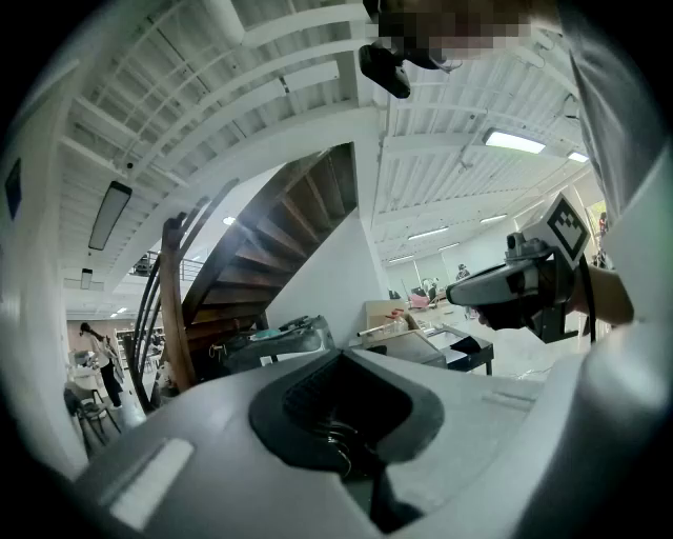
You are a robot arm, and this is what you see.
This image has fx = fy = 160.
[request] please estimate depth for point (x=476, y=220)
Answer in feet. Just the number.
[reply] 12.3
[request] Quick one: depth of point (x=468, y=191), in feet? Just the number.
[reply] 7.8
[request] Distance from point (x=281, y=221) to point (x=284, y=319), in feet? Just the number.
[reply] 4.8
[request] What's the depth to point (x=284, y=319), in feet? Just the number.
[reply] 7.2
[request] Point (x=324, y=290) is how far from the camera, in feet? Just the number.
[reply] 7.2
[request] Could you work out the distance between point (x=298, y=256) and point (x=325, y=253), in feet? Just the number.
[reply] 1.3
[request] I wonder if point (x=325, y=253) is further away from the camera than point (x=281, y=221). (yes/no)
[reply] Yes.
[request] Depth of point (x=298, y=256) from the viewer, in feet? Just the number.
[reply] 6.8
